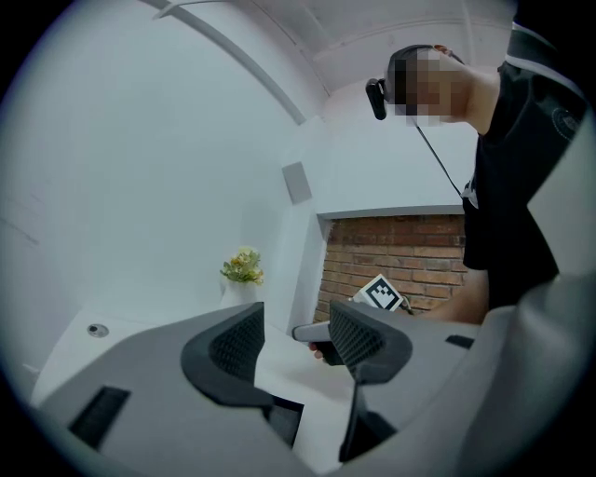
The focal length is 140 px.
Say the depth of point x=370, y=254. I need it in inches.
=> Around 27.1 inches
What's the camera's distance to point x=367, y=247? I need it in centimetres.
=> Around 71.0 centimetres
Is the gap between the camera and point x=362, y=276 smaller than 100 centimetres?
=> Yes
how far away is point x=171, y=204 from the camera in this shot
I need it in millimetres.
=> Around 378 millimetres
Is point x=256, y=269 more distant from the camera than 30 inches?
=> No
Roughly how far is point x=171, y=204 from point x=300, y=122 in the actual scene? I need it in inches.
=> Around 39.8 inches
